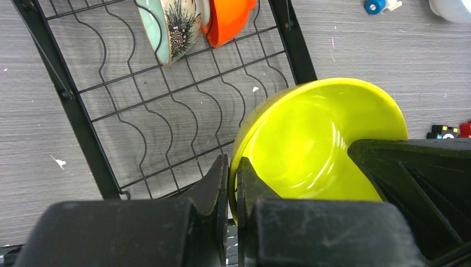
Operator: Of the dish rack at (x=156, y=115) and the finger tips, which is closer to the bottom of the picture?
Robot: The finger tips are nearer the bottom of the picture than the dish rack at (x=156, y=115).
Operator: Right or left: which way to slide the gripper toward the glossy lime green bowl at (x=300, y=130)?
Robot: Right!
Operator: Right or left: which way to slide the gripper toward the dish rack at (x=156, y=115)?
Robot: Left!
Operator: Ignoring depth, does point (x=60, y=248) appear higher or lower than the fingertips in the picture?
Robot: Point (x=60, y=248) is lower in the picture.
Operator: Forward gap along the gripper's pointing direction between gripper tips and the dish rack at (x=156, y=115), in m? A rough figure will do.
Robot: 0.15 m or so.
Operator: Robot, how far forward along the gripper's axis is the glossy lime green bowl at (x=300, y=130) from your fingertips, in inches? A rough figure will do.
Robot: 1 in forward.
